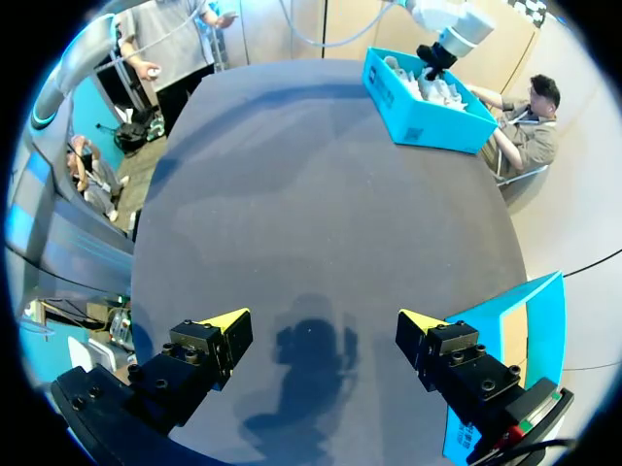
How much further from the lens than the spot at pixel (490,197) is the spot at pixel (293,100)?
A. 0.156 m B. 0.072 m
B
Let me know the depth of the spot at pixel (434,141).
A. 0.430 m B. 0.780 m
A
Looking at this photo, is the spot at pixel (257,102) or the spot at pixel (311,189) farther from where the picture was taken?
A. the spot at pixel (311,189) B. the spot at pixel (257,102)
B
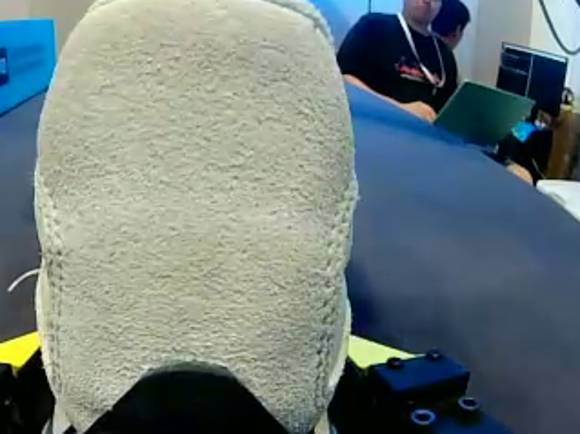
Let me know the depth of the spot at pixel (71,91).
A. 0.057 m B. 0.036 m
A
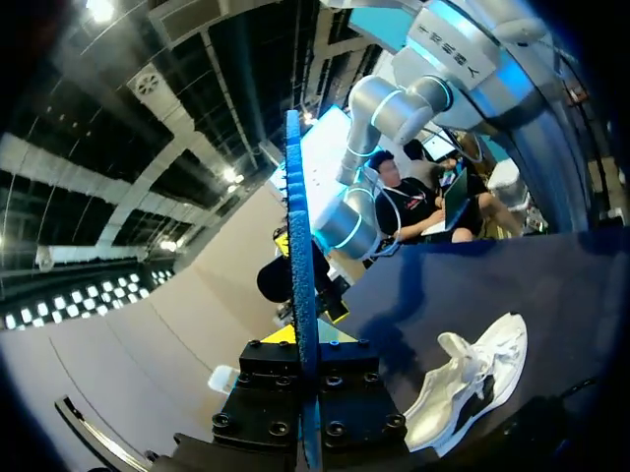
Let me know the depth of the spot at pixel (250,334).
A. 2.518 m B. 1.459 m
A
